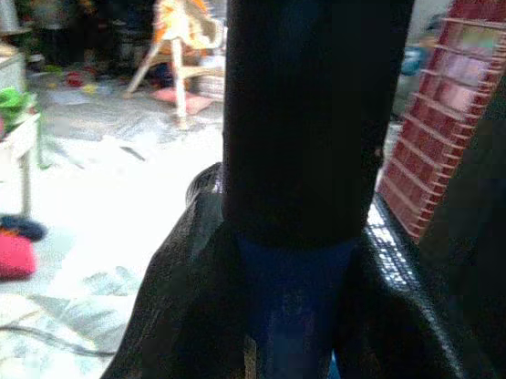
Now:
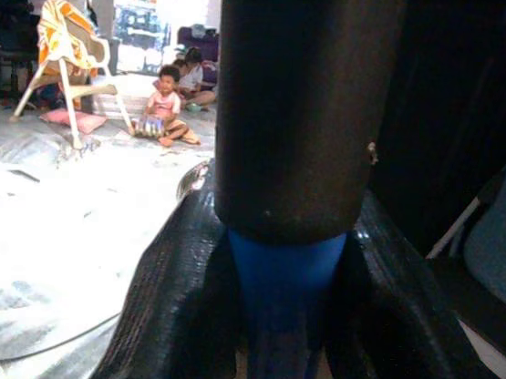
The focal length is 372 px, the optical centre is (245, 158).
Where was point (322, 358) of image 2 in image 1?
on the gripper
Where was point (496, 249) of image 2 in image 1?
out of view
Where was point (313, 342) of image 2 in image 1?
on the gripper
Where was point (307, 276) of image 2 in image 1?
on the gripper
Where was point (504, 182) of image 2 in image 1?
out of view
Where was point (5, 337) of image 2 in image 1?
[105, 326]
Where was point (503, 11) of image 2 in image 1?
out of view
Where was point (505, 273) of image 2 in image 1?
out of view
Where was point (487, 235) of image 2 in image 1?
out of view
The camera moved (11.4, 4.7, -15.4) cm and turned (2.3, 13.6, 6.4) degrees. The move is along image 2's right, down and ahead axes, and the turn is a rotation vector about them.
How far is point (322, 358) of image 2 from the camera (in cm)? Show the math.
In image 1: it moves with the camera, so can't triangulate
Depth ≈ 7.5 cm
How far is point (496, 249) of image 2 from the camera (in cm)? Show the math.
In image 1: out of view, so can't triangulate
Depth ≈ 92.1 cm
